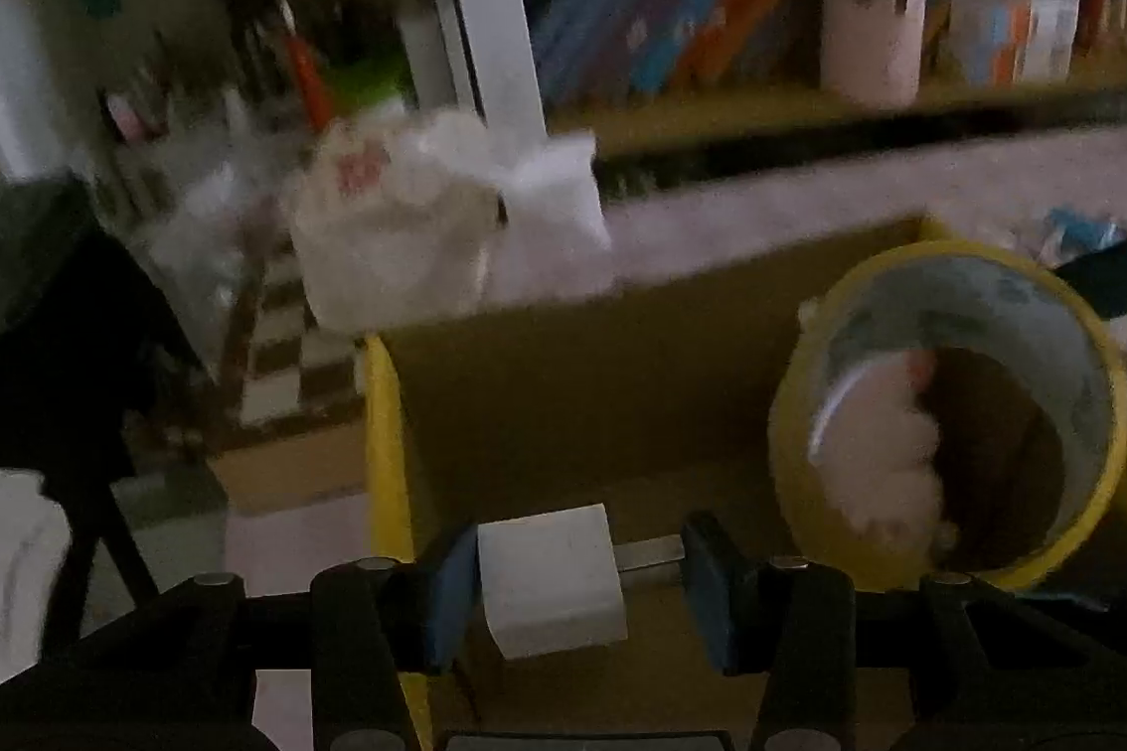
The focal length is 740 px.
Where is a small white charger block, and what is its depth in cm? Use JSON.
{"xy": [549, 569], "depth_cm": 14.1}
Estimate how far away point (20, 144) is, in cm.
47.8
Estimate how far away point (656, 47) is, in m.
0.56
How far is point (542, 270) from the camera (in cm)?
49.3
